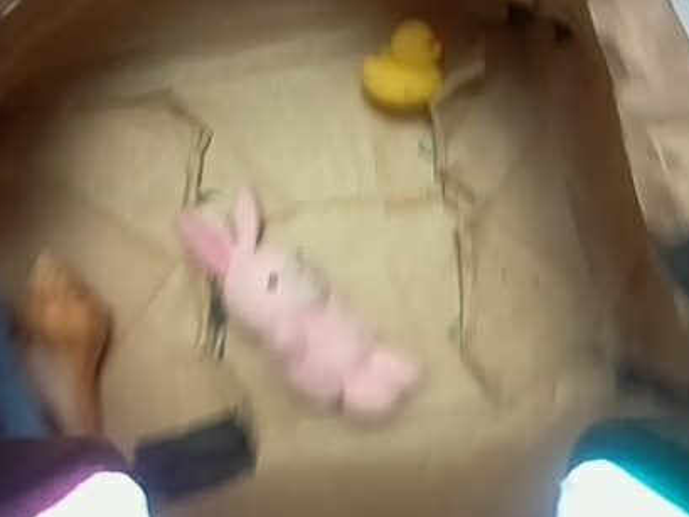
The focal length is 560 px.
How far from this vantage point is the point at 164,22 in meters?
0.228

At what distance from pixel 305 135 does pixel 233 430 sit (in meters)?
0.125

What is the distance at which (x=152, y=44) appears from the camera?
233 mm

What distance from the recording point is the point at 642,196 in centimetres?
14.1

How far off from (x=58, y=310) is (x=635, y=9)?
8.00 inches

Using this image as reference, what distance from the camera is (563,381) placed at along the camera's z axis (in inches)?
8.84

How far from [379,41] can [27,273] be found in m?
0.178

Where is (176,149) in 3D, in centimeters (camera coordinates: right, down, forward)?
(-7.1, -4.6, 23.3)

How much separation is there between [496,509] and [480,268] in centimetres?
9.7

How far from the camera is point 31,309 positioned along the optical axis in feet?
0.650

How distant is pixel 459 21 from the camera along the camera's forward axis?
0.789 feet

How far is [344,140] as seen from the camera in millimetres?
238

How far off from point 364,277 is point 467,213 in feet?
0.167

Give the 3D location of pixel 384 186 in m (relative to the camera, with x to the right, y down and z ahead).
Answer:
(0.017, -0.031, 0.237)

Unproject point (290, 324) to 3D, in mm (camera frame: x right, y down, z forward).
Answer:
(-19, 23, 195)

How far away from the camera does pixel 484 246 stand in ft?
0.766

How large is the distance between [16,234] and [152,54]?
0.095 meters

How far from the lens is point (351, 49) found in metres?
0.241
